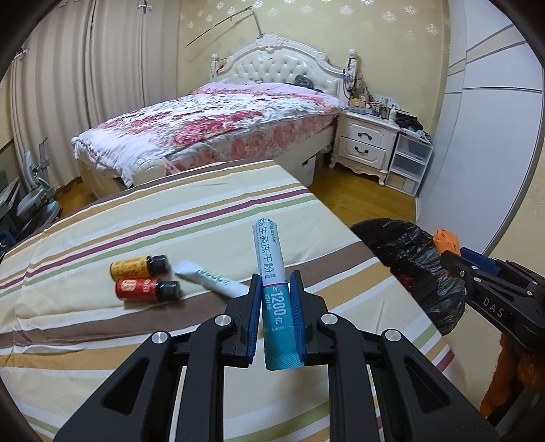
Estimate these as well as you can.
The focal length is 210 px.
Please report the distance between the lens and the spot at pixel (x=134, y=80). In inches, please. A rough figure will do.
The camera is 67 in from the spot at pixel (x=134, y=80).

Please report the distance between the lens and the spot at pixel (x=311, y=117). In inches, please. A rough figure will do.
The camera is 45 in from the spot at pixel (x=311, y=117).

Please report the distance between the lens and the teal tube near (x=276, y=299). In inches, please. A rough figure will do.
The camera is 4 in from the teal tube near (x=276, y=299).

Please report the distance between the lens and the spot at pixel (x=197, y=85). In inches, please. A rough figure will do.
The camera is 96 in from the spot at pixel (x=197, y=85).

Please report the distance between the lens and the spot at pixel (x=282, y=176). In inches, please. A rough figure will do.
The camera is 14 in from the spot at pixel (x=282, y=176).

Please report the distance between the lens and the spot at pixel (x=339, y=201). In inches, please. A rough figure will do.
The camera is 57 in from the spot at pixel (x=339, y=201).

